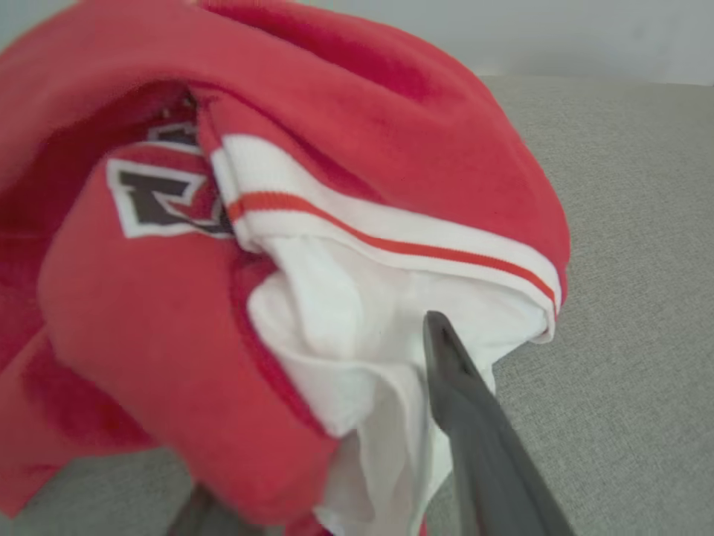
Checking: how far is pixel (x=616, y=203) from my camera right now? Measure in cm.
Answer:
19.5
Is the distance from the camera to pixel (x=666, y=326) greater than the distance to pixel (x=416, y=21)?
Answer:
No
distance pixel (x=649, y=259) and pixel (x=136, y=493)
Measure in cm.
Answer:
24.9
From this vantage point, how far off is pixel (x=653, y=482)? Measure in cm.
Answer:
12.8
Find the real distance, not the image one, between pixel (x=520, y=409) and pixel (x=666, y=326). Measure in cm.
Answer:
9.5
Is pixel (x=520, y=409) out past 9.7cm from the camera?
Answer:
Yes
